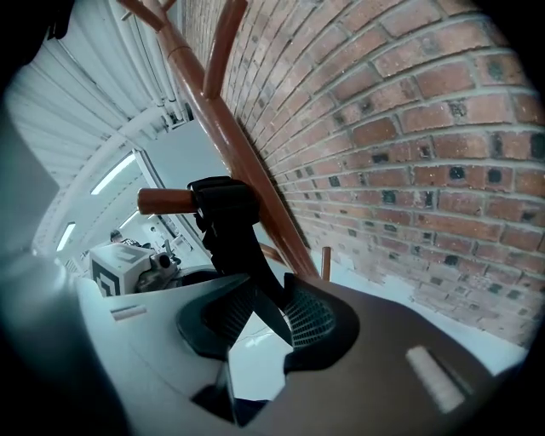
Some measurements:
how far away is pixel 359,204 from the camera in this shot 0.380 m
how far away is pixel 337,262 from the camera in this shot 0.754 m
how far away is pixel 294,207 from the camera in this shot 0.811 m
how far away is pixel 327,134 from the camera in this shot 0.324 m
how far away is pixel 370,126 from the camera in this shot 0.214 m
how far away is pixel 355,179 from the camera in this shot 0.341 m
